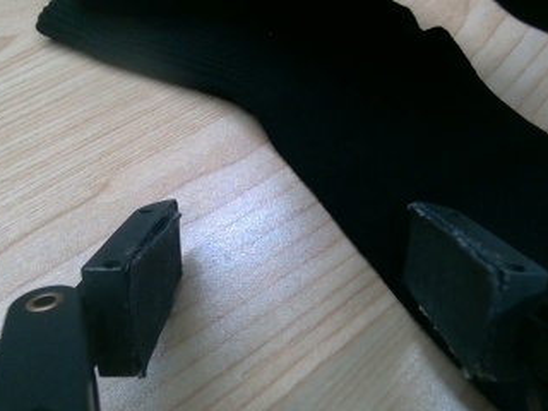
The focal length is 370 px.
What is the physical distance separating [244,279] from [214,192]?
0.031 m

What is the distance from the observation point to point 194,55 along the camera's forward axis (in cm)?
14.5

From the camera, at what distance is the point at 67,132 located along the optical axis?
0.423ft

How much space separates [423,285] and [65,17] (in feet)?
0.547

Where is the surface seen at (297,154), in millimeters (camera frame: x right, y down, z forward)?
(8, -17, 127)

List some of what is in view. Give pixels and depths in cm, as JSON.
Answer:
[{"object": "sock", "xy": [408, 110], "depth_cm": 13.0}]

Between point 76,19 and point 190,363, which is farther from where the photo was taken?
point 76,19

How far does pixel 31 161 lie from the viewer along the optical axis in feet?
0.401

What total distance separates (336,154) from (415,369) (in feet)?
0.206

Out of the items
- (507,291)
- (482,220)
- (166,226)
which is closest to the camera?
(507,291)

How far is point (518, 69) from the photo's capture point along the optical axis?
0.506 feet

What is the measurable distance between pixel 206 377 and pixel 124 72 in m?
0.118

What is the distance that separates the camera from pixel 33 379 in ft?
0.152

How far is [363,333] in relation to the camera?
99mm

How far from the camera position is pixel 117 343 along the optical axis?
0.064m

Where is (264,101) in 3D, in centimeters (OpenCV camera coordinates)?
(-0.4, -3.8, 13.6)

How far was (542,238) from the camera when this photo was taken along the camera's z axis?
0.102m

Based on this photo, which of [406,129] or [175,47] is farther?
[175,47]
